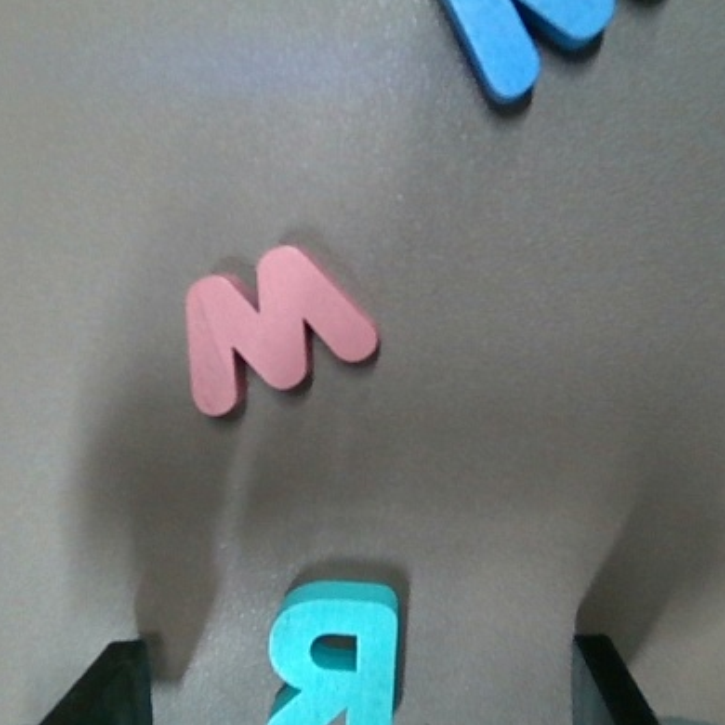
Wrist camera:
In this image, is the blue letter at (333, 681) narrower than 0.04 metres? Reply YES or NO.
YES
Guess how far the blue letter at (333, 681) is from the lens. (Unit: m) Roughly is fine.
0.14
